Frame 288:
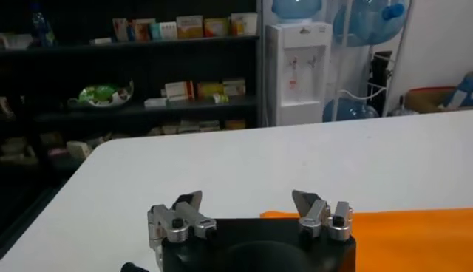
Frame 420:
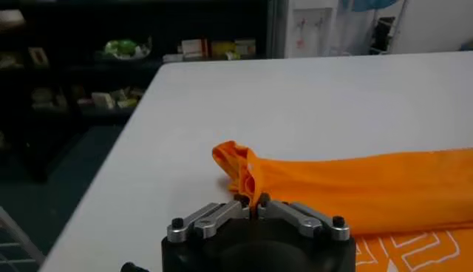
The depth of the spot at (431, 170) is 27.8 centimetres.
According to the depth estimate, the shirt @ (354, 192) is 26.7 centimetres from the camera.
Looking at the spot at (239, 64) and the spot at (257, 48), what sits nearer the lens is the spot at (239, 64).
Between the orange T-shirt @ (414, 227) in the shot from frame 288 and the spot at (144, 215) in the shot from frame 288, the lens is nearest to the orange T-shirt @ (414, 227) in the shot from frame 288.
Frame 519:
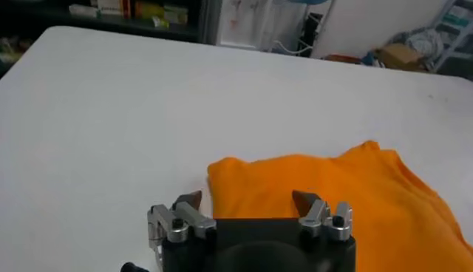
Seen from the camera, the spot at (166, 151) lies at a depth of 28.4 centimetres.
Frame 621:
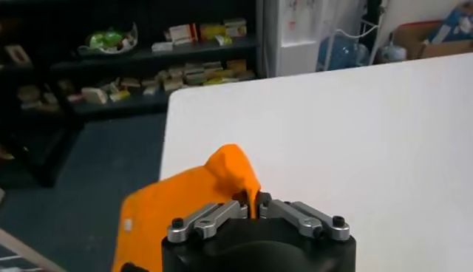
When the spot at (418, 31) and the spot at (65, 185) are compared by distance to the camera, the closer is the spot at (65, 185).
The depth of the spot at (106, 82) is 179.9 centimetres.
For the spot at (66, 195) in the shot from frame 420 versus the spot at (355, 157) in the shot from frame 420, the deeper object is the spot at (66, 195) in the shot from frame 420.
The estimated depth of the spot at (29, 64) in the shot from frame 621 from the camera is 156.0 centimetres.
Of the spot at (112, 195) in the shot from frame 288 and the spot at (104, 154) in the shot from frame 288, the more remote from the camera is the spot at (104, 154) in the shot from frame 288.
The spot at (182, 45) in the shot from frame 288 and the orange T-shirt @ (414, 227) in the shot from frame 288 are 156.2 centimetres apart.
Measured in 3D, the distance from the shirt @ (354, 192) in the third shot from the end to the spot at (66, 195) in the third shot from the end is 153.5 centimetres.
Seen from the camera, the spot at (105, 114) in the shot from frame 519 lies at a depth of 30.7 centimetres.
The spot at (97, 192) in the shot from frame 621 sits 139.5 centimetres from the camera.
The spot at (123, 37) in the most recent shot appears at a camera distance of 159.6 centimetres.
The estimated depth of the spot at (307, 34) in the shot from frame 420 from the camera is 148.5 centimetres.
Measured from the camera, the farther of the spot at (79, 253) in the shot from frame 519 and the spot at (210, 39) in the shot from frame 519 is the spot at (210, 39) in the shot from frame 519.
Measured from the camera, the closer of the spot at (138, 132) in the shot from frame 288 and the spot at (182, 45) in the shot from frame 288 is the spot at (182, 45) in the shot from frame 288.
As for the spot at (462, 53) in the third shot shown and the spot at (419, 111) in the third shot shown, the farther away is the spot at (462, 53) in the third shot shown.
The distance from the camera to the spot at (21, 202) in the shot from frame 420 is 129.8 centimetres.
